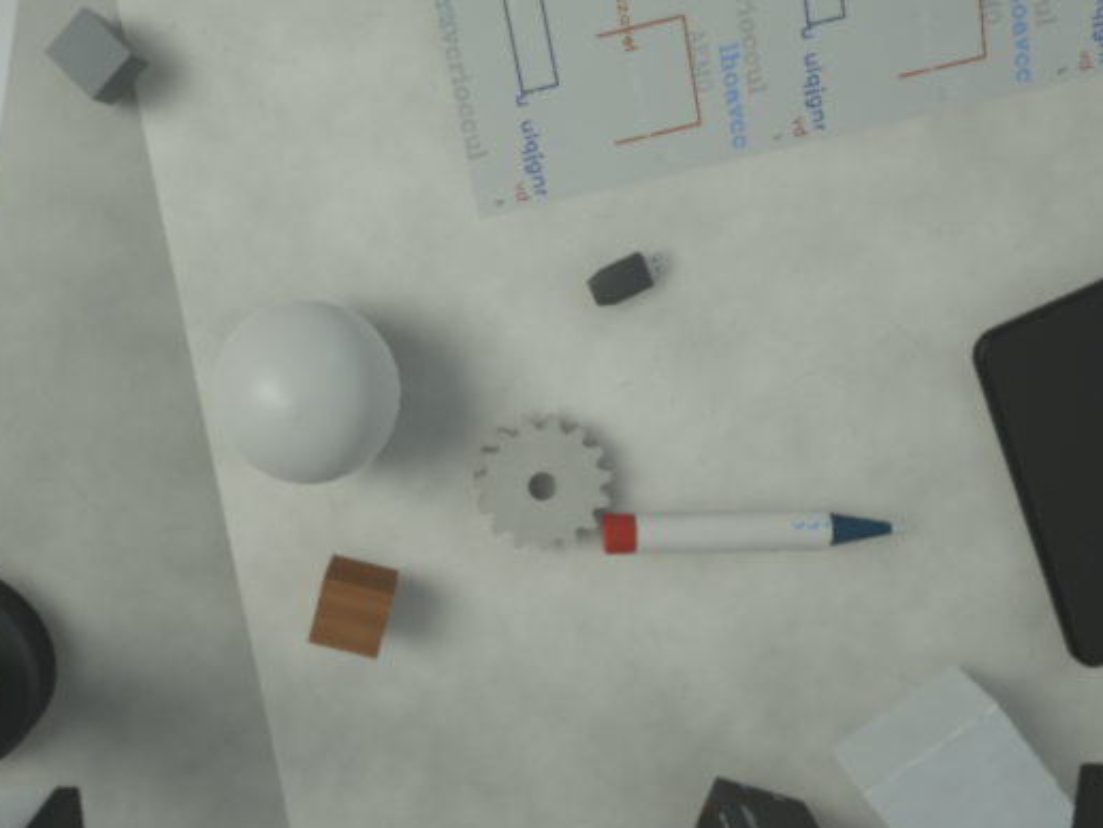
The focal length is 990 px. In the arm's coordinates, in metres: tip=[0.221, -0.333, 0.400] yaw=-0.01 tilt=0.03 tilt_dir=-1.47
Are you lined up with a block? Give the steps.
Block: pixel (97, 56)
Going straight down, the gripper lands at: (493, 368)
Error right in the image ≈ -0.135 m
Error up in the image ≈ 0.113 m
Image right, in the arm's axes = (cos(yaw), sin(yaw)) = (cos(-0.01), sin(-0.01)) = (1.000, -0.010)
Image up, in the arm's axes = (-sin(yaw), cos(yaw)) = (0.010, 1.000)
Move = error right * image right + error up * image up = -0.135 * (1.000, -0.010) + 0.113 * (0.010, 1.000) = (-0.134, 0.114) m
Goal = tip + move = (0.221, -0.333) + (-0.134, 0.114) = (0.087, -0.219) m
Length of the move = sqrt((-0.134)^2 + 0.114^2) = 0.176 m
Lined up (within 0.02 m)? 0.176 >= 0.02, so no
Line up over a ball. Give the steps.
Ball: pixel (306, 391)
Going straight down, the gripper lands at: (493, 368)
Error right in the image ≈ -0.064 m
Error up in the image ≈ 0.002 m
Image right, in the arm's axes = (cos(yaw), sin(yaw)) = (cos(-0.01), sin(-0.01)) = (1.000, -0.010)
Image up, in the arm's axes = (-sin(yaw), cos(yaw)) = (0.010, 1.000)
Move = error right * image right + error up * image up = -0.064 * (1.000, -0.010) + 0.002 * (0.010, 1.000) = (-0.064, 0.003) m
Goal = tip + move = (0.221, -0.333) + (-0.064, 0.003) = (0.157, -0.330) m
Length of the move = sqrt((-0.064)^2 + 0.003^2) = 0.064 m
Lined up before the move (within 0.02 m)? 0.064 >= 0.02, so no
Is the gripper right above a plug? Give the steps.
Plug: pixel (626, 278)
Going straight down, the gripper lands at: (493, 368)
Error right in the image ≈ 0.051 m
Error up in the image ≈ 0.034 m
Image right, in the arm's axes = (cos(yaw), sin(yaw)) = (cos(-0.01), sin(-0.01)) = (1.000, -0.010)
Image up, in the arm's axes = (-sin(yaw), cos(yaw)) = (0.010, 1.000)
Move = error right * image right + error up * image up = 0.051 * (1.000, -0.010) + 0.034 * (0.010, 1.000) = (0.051, 0.033) m
Goal = tip + move = (0.221, -0.333) + (0.051, 0.033) = (0.272, -0.300) m
Length of the move = sqrt(0.051^2 + 0.033^2) = 0.061 m
Lined up (within 0.02 m)? 0.061 >= 0.02, so no
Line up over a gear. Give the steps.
Gear: pixel (551, 504)
Going straight down, the gripper lands at: (493, 368)
Error right in the image ≈ 0.022 m
Error up in the image ≈ -0.054 m
Image right, in the arm's axes = (cos(yaw), sin(yaw)) = (cos(-0.01), sin(-0.01)) = (1.000, -0.010)
Image up, in the arm's axes = (-sin(yaw), cos(yaw)) = (0.010, 1.000)
Move = error right * image right + error up * image up = 0.022 * (1.000, -0.010) + (-0.054) * (0.010, 1.000) = (0.021, -0.054) m
Goal = tip + move = (0.221, -0.333) + (0.021, -0.054) = (0.242, -0.387) m
Length of the move = sqrt(0.021^2 + (-0.054)^2) = 0.058 m
Lined up before the move (within 0.02 m)? 0.058 >= 0.02, so no
